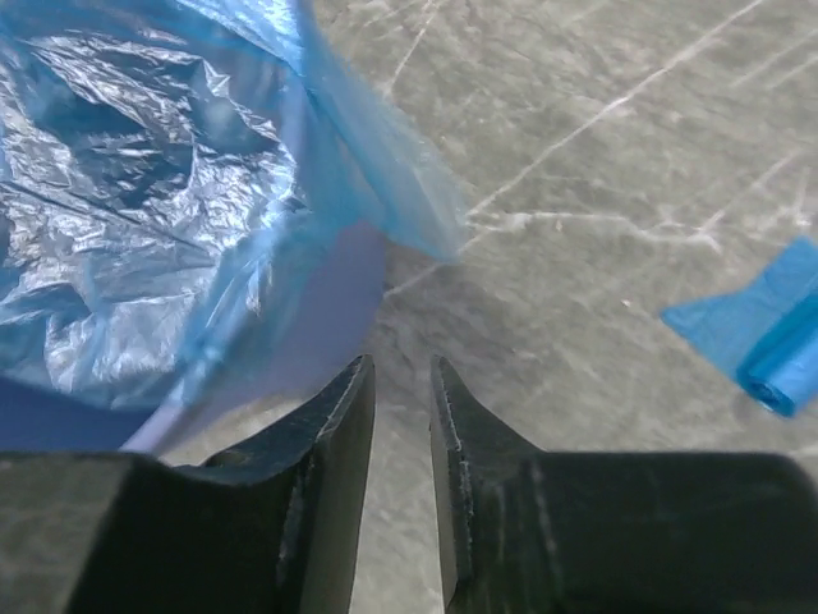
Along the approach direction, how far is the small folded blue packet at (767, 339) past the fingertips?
13.3 cm

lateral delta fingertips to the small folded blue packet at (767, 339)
right: 25.8 cm

